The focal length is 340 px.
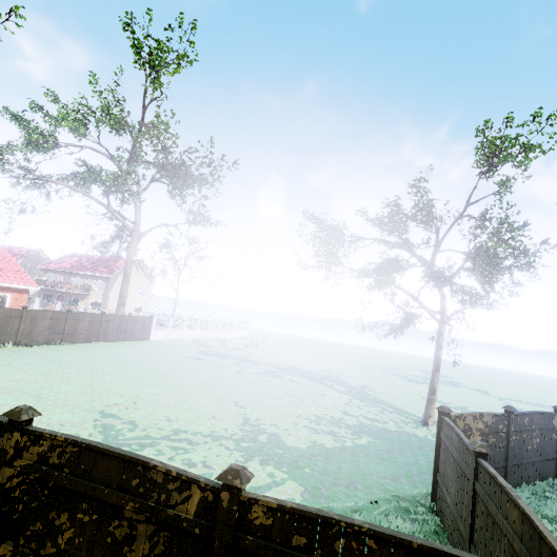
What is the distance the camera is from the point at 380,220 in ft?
61.2

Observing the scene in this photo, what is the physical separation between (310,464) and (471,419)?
4849 mm

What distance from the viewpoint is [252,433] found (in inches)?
482

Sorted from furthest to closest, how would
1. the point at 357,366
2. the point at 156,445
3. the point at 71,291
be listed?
1. the point at 71,291
2. the point at 357,366
3. the point at 156,445

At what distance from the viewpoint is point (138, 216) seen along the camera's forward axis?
4284 centimetres

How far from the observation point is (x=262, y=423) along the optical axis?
13.5 m

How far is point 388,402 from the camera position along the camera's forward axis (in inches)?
866

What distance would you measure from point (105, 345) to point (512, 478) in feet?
87.3

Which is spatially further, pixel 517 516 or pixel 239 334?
pixel 239 334

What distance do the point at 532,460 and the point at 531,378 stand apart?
66.3 metres

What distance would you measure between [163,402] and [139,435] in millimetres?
3753

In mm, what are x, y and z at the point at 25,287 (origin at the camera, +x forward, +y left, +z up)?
(27850, 20697, -797)

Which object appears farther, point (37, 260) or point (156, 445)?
point (37, 260)

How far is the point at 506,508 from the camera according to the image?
15.3ft

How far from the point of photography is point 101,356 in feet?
73.3

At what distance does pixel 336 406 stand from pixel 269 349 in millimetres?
27937

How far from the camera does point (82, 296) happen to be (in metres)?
49.7

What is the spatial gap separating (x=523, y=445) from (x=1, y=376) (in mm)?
20287

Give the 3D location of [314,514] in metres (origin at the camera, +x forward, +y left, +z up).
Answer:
(3.43, -0.36, -2.39)

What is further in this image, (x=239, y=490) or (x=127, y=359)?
(x=127, y=359)

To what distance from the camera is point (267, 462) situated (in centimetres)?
1000

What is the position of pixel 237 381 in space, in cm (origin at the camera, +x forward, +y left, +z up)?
(2068, 251, -633)

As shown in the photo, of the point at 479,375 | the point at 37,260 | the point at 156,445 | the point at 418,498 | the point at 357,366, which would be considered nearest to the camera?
the point at 418,498
